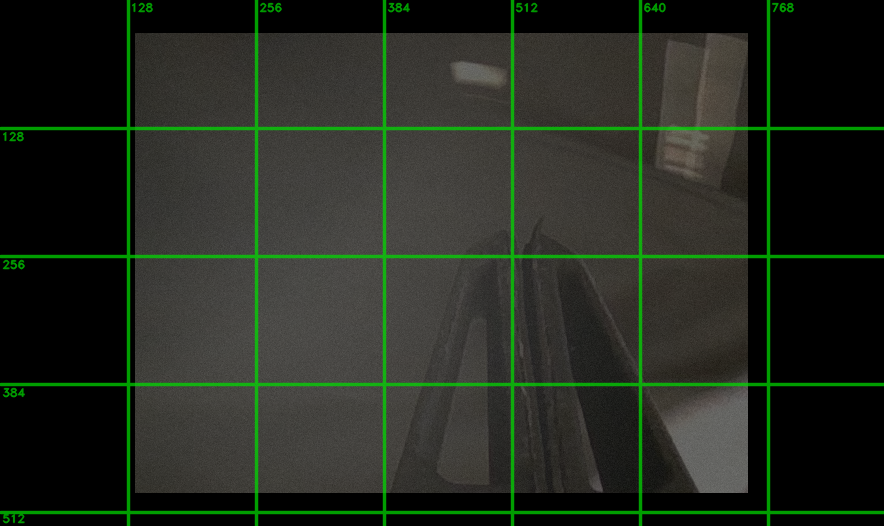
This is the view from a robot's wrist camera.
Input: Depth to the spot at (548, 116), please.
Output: Approx. 20.8 cm
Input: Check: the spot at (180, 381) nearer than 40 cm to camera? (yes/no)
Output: Yes
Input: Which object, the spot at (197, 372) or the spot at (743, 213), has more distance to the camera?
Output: The spot at (743, 213)
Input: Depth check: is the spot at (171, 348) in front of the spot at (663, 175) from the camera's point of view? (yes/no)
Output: Yes
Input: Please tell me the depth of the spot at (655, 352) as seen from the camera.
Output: Approx. 27.5 cm
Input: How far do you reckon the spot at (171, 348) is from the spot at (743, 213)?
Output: Approx. 20.9 cm
